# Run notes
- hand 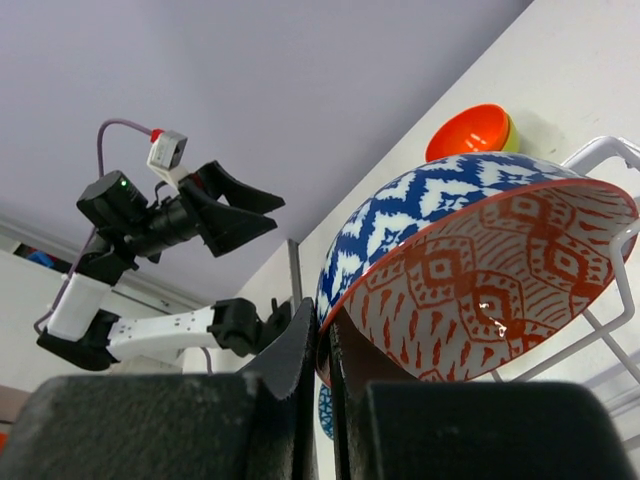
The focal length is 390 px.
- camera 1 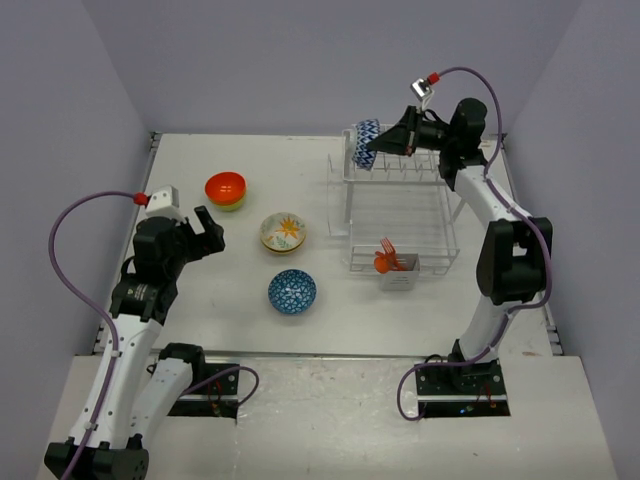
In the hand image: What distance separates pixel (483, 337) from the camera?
184 millimetres
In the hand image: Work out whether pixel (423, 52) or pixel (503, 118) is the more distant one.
pixel (423, 52)
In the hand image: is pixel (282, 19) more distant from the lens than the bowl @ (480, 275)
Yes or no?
yes
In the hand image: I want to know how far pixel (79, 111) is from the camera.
723 millimetres
